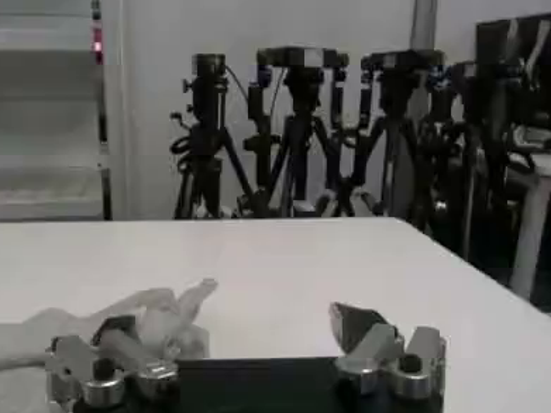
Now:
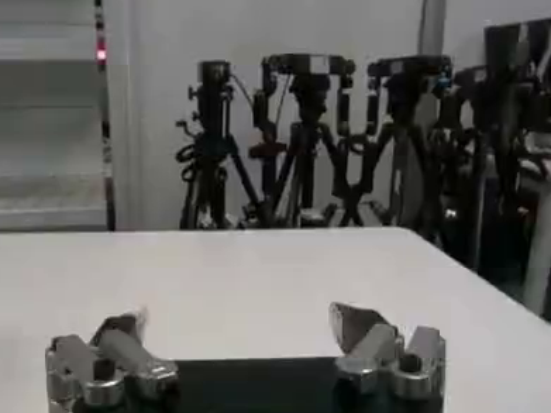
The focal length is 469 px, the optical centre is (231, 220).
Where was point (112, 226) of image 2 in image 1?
[107, 216]
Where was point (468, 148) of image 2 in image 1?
[458, 142]
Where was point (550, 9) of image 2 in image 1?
[538, 6]
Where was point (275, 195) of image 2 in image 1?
[269, 187]
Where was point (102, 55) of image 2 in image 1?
[98, 47]
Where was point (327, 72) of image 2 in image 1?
[321, 66]
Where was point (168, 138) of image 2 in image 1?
[163, 130]
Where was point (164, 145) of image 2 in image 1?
[159, 137]
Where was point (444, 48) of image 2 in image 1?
[436, 43]
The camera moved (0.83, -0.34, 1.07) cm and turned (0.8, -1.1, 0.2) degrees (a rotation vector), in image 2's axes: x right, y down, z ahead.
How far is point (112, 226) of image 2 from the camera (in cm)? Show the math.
In image 1: (107, 216)
Lens distortion: small
With the camera's turn undone = (107, 216) rotated by (-0.8, 1.1, -0.2) degrees = (117, 223)
Parallax in x = 117 − 112 = 5 px, too small to triangulate
Estimated depth ≈ 96.6 cm
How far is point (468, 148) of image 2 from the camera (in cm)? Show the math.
In image 1: (458, 142)
Lens distortion: small
With the camera's turn undone = (458, 142) rotated by (-0.8, 1.1, -0.2) degrees = (468, 147)
Parallax in y = 147 − 148 = -1 px, too small to triangulate
Estimated depth ≈ 132.2 cm
